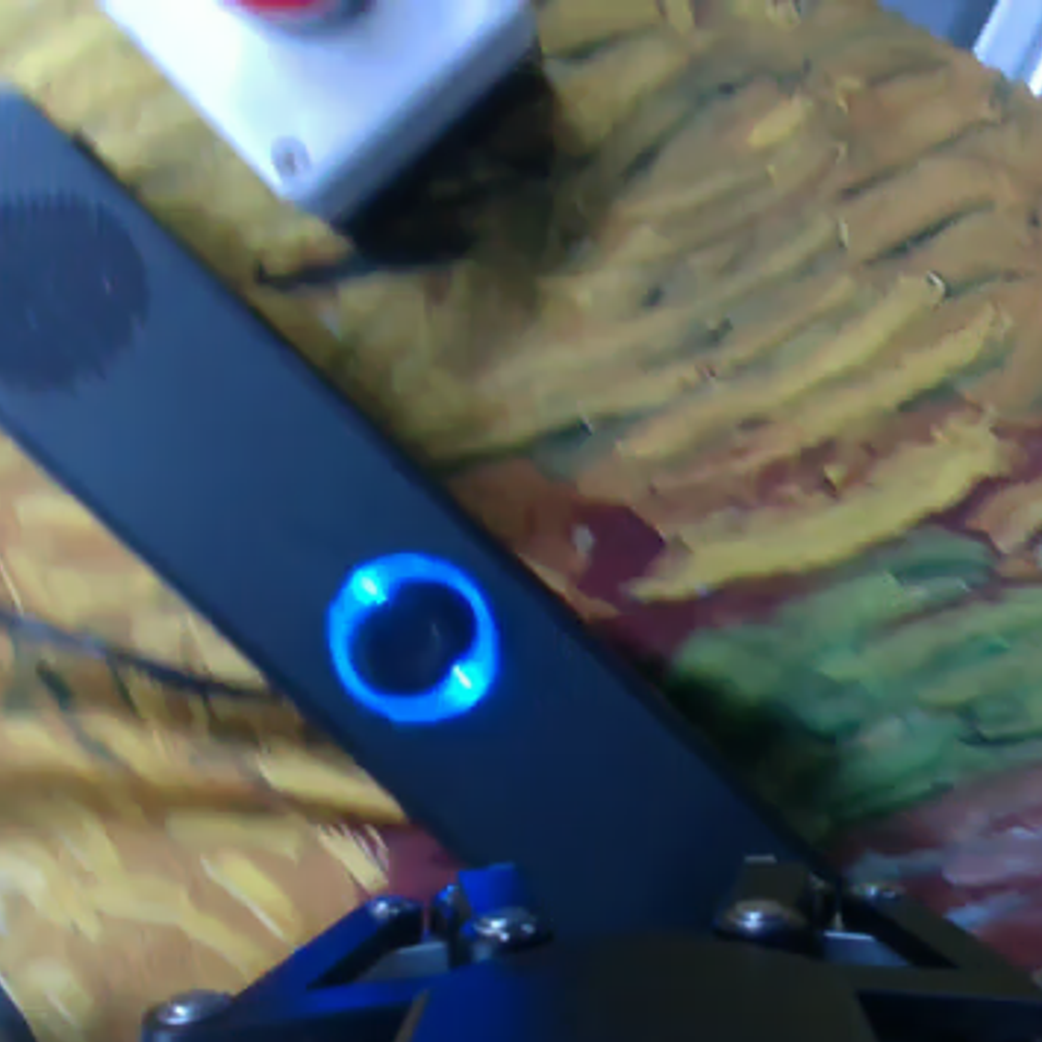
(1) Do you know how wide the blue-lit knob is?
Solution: 36mm
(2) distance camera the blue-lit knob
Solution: 299mm.
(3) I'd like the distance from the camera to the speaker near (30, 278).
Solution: It's 294mm away.
